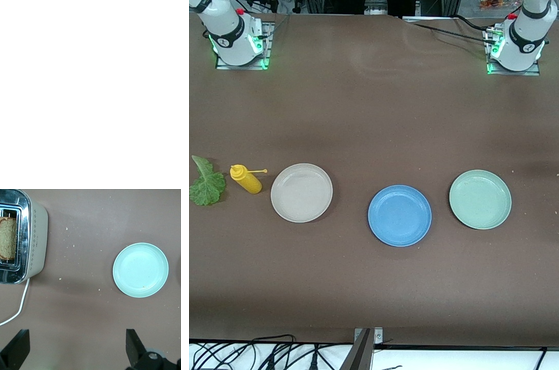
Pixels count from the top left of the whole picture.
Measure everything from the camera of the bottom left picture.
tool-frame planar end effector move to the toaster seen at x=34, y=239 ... 139 mm to the left and 123 mm up
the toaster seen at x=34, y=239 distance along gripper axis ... 297 mm
